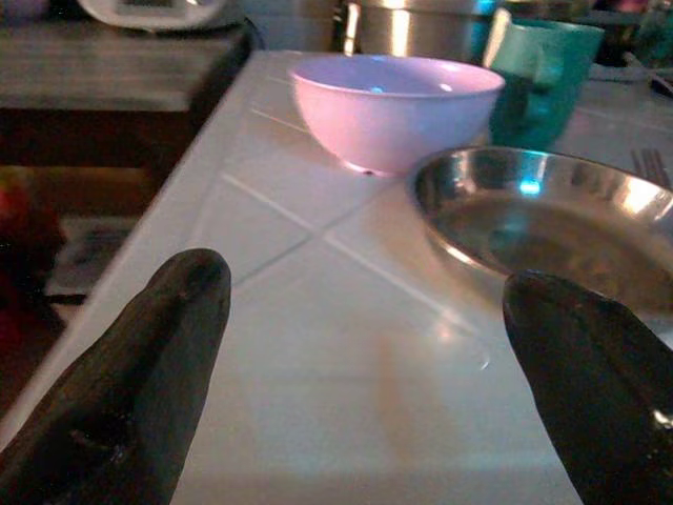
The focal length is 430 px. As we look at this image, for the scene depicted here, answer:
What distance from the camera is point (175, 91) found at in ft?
1.50

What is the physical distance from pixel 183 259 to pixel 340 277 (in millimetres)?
122

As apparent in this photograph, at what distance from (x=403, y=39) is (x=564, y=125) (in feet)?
0.65

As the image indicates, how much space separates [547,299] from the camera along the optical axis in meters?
0.08

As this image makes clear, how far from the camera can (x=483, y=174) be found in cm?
26.9

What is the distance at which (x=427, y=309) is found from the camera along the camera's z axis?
0.19 m

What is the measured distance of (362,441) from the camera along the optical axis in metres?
0.14

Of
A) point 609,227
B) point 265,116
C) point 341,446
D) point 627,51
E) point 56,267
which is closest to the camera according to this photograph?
point 341,446

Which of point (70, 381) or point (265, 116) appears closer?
point (70, 381)

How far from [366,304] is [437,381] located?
4.8cm

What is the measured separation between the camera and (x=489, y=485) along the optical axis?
130 millimetres

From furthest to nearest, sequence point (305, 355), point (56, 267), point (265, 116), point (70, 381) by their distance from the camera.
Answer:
point (56, 267)
point (265, 116)
point (305, 355)
point (70, 381)

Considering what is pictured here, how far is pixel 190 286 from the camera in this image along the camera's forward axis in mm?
80

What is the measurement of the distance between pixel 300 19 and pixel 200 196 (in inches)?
32.32

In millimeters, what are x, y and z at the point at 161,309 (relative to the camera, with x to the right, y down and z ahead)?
(-30, 10, 72)

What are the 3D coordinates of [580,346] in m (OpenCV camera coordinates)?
(0.041, 0.016, 0.073)

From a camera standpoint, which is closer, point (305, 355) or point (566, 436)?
point (566, 436)

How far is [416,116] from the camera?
244mm

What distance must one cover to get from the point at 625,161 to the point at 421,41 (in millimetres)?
227

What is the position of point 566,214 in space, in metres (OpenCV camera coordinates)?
(0.136, -0.023, 0.260)

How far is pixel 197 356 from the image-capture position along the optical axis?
7.9 centimetres

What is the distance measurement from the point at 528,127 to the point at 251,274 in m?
0.25
